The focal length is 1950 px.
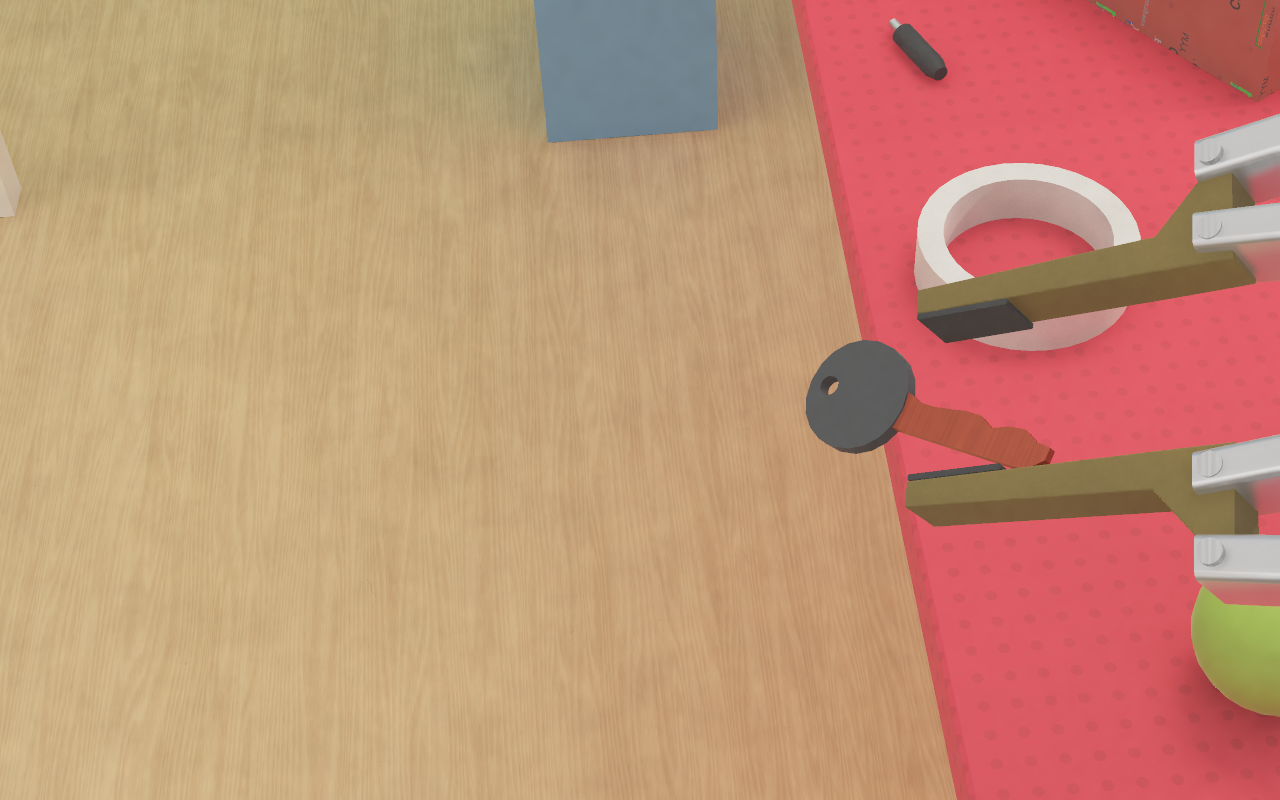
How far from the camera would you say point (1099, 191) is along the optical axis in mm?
897

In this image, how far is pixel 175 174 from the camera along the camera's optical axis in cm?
234.6

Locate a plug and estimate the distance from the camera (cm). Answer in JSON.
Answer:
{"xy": [918, 50], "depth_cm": 99.5}

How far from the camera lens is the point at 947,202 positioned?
896mm

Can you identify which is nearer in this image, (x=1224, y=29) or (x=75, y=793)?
(x=1224, y=29)

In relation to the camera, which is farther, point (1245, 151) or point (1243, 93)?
point (1243, 93)

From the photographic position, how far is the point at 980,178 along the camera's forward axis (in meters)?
0.907

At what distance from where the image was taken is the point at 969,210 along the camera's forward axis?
91.0 cm

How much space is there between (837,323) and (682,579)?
386mm

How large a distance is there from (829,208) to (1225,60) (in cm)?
128.3

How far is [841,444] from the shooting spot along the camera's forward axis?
37.3 cm

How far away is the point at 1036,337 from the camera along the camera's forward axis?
0.857 metres

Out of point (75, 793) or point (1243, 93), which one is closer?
point (1243, 93)

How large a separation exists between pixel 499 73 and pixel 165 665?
93.4 centimetres

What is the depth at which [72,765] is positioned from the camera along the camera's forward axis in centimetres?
178.3

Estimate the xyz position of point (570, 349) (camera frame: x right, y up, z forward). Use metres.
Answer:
(-0.075, 0.055, 2.117)

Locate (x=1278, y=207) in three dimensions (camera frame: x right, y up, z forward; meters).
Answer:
(0.108, 0.033, 0.330)

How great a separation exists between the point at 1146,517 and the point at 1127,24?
0.333 metres
